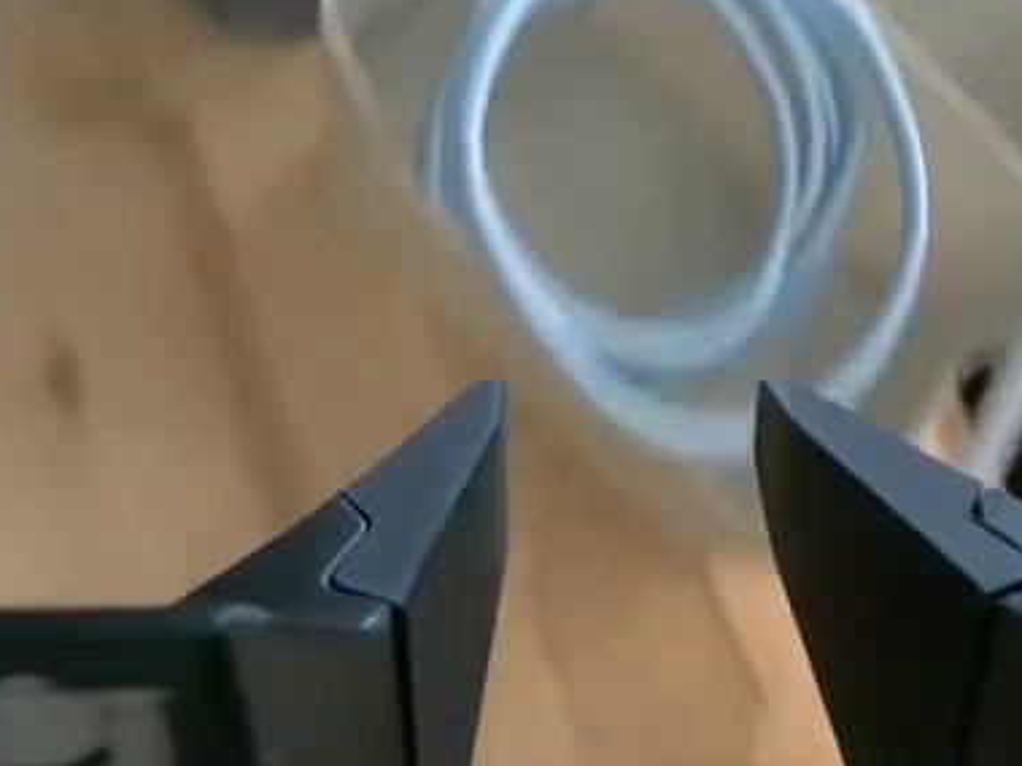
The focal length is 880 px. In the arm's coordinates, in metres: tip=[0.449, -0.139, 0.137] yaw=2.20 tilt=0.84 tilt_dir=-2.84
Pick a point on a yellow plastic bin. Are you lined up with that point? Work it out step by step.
Yellow plastic bin: at (624, 149)
Where the gripper would land, going straight down: (428, 557)
Gap right in the image ≈ 0.058 m
Gap up in the image ≈ 0.137 m
Image right, in the arm's axes = (cos(yaw), sin(yaw)) = (cos(2.20), sin(2.20)) = (-0.589, 0.808)
Image up, in the arm's axes = (-sin(yaw), cos(yaw)) = (-0.808, -0.589)
Move = gap right * image right + gap up * image up = 0.058 * (-0.589, 0.808) + 0.137 * (-0.808, -0.589) = (-0.145, -0.034) m
Goal = tip + move = (0.449, -0.139) + (-0.145, -0.034) = (0.304, -0.173) m
Distance to move = sqrt((-0.145)^2 + (-0.034)^2) = 0.149 m
Lined up (within 0.02 m)? 0.149 >= 0.02, so no
